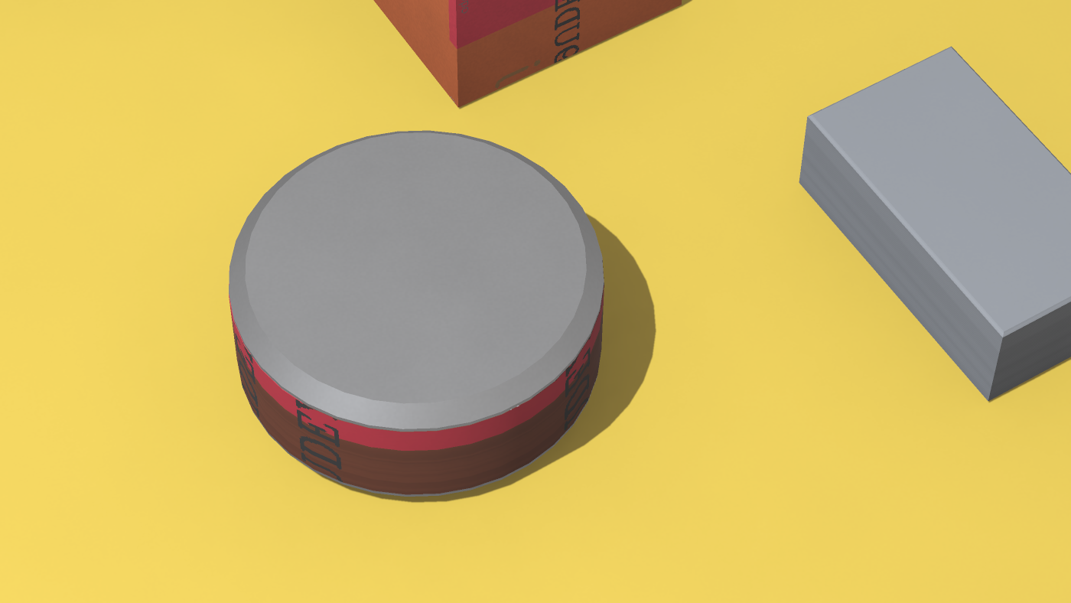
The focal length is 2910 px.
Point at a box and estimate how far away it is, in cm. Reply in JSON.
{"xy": [952, 214], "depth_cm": 67.7}
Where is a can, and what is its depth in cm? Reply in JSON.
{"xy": [417, 312], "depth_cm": 64.9}
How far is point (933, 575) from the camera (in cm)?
65.0
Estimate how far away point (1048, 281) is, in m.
0.665
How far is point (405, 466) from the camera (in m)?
0.646
